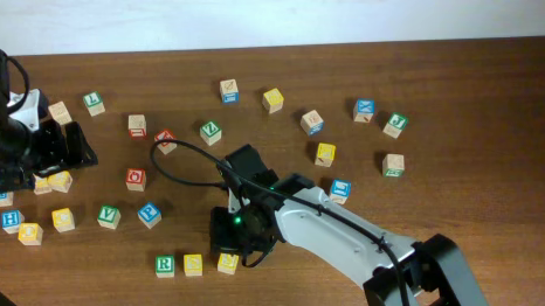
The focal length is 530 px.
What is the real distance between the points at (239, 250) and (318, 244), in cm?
24.0
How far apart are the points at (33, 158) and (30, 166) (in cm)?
1.5
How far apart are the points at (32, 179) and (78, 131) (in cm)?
13.1
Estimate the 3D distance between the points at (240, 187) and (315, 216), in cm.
16.7
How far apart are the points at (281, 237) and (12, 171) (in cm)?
37.1
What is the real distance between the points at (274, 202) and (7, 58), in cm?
37.8
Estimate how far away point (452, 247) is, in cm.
48.3
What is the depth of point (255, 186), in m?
0.72
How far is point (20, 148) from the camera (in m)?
0.67
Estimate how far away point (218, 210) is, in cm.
81.9
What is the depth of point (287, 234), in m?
0.64
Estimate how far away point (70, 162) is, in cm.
72.4
